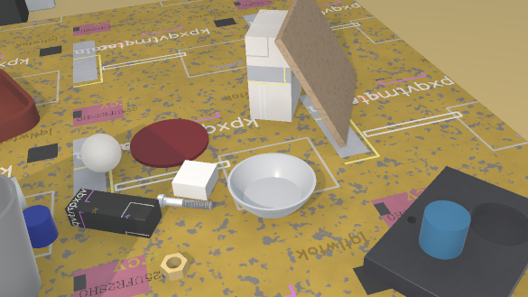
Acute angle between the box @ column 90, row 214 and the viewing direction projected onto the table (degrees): 74 degrees
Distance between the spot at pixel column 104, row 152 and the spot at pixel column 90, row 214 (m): 0.078 m
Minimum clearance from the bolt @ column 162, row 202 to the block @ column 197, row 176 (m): 0.009 m
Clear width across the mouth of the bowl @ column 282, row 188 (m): 0.076 m
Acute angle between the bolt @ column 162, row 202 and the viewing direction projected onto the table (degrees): 77 degrees
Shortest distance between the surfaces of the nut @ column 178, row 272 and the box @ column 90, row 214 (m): 0.035 m
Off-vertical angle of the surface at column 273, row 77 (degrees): 0 degrees
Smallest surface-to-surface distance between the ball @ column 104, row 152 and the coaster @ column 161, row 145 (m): 0.015 m
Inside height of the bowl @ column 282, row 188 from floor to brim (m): 0.019 m
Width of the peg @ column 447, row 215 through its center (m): 0.033 m
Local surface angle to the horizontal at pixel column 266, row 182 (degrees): 1 degree
